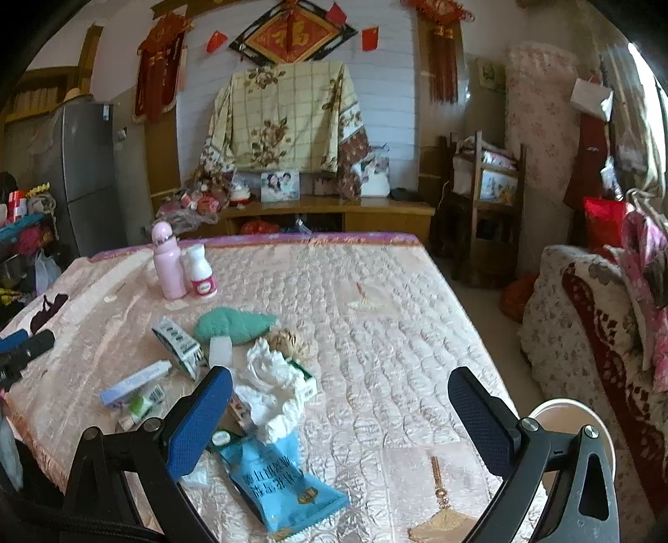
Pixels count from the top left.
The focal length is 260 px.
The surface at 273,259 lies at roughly 655 mm from the camera.
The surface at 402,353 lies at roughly 360 mm from the camera.
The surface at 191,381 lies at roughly 304 mm from the camera.
